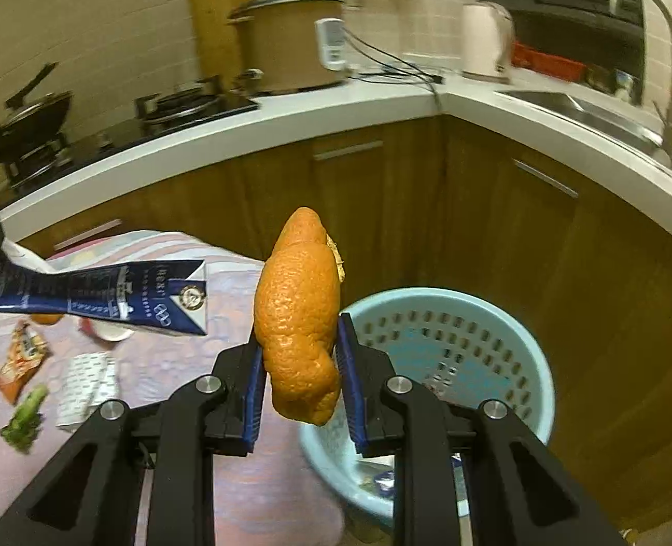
Query: From where this photo was taken, how far away is point column 555, row 390 in inches?
Result: 22.0 inches
Query: Is the distance from the camera to point column 315, row 429 smaller than the distance from the camera to point column 155, row 444?
Result: No
Query: Find which of point column 395, row 150 and point column 111, row 225 lies farther from the camera.
Result: Point column 395, row 150
Query: Depth estimate for point column 178, row 109, please. Give it in inches.
Result: 23.0 inches
Query: Could you work out the distance between point column 189, row 102 and point column 111, row 225 in inches?
Result: 14.1 inches
Query: how far away is point column 315, row 429 from point column 395, row 150
Give it in inches.
Result: 21.3 inches
Query: What is the distance between the camera and point column 189, row 102 in inches?
Result: 23.7 inches
